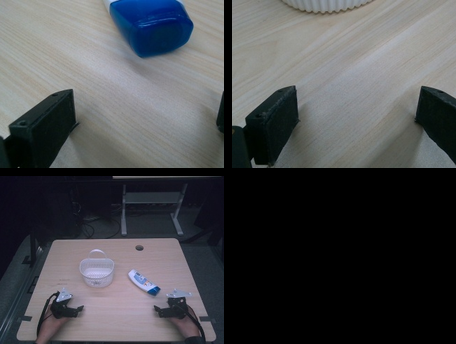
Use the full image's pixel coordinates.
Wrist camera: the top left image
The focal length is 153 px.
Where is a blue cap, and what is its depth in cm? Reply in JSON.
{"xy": [152, 26], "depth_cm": 9.5}
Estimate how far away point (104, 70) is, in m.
0.115
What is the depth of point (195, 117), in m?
0.098
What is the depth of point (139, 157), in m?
0.087
